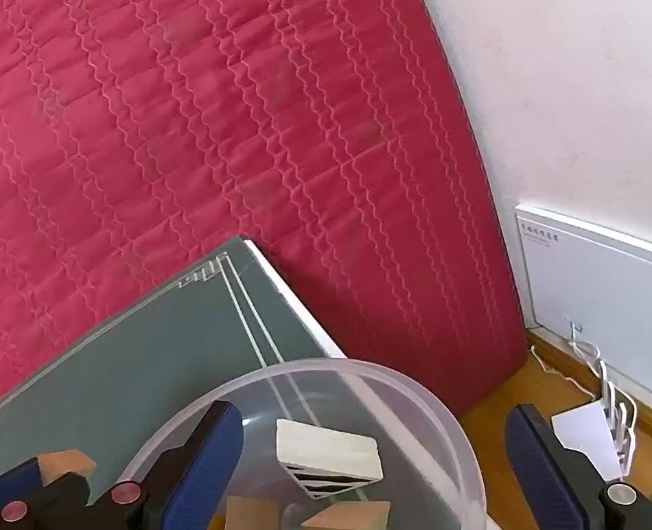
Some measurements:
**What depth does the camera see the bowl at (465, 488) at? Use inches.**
5.7 inches.

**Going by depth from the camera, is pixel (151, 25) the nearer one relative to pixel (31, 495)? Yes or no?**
No.

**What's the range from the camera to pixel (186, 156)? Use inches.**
25.6 inches.

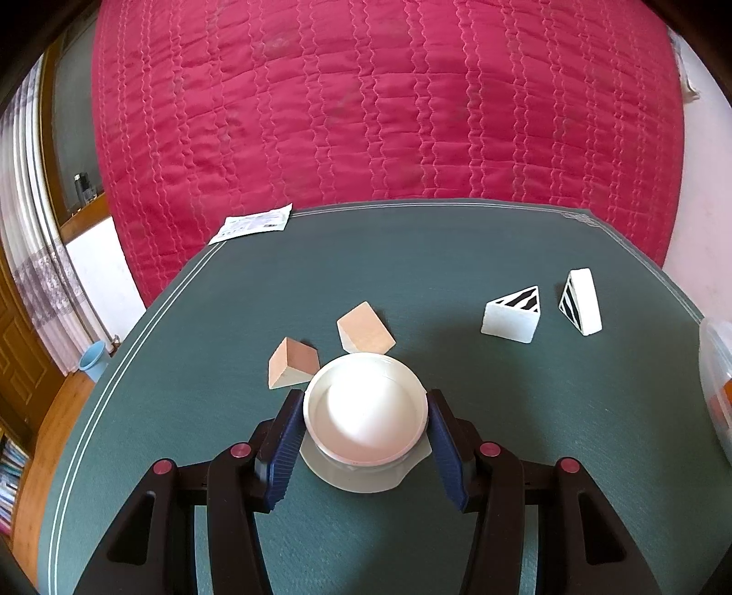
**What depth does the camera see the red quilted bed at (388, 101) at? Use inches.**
15.9 inches.

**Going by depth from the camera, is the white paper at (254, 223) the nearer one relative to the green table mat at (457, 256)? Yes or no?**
No.

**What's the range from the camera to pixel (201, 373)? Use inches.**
8.2 inches.

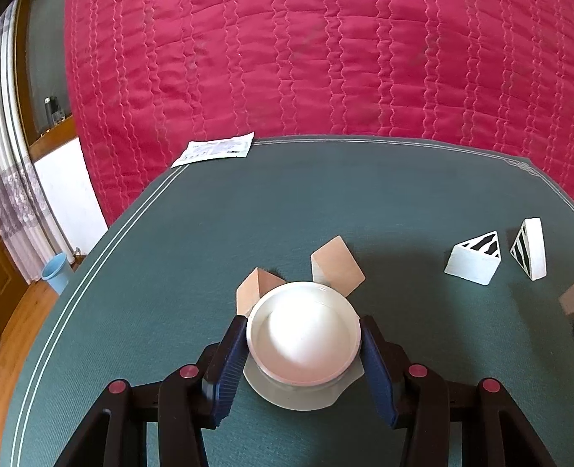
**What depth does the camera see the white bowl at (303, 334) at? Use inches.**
4.2 inches.

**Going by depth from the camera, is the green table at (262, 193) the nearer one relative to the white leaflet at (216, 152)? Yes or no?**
Yes.

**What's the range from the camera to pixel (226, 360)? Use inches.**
3.4 inches.

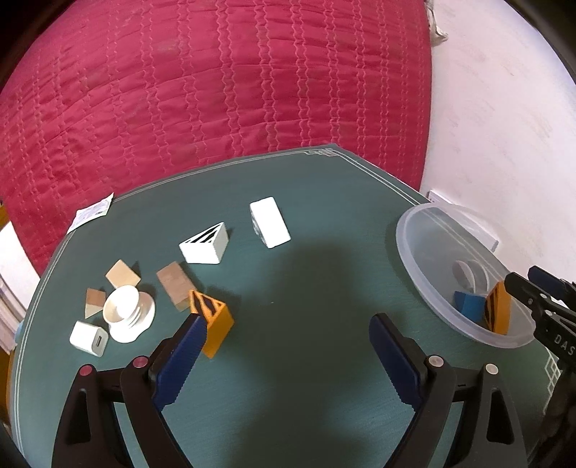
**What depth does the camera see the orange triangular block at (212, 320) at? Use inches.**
6.2 inches.

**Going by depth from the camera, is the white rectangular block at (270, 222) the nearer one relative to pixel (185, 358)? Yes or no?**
No.

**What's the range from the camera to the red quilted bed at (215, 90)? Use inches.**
16.9 inches.

